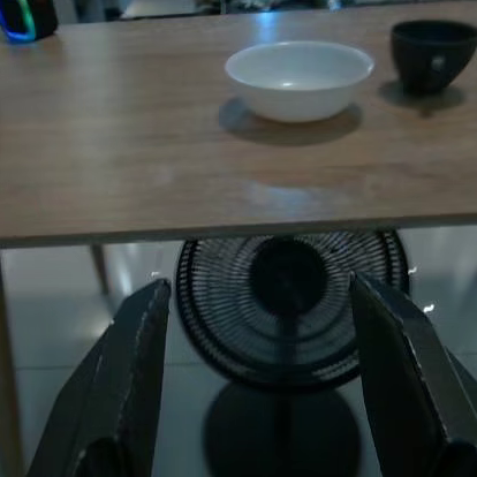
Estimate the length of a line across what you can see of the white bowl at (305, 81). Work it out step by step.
Physical size ≈ 13.0 cm
Endpoints: (232, 81), (361, 81)
Size in the image = 361 - 232 = 129 px
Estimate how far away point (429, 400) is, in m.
0.07
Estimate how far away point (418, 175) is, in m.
0.43
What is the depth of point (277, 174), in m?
0.44
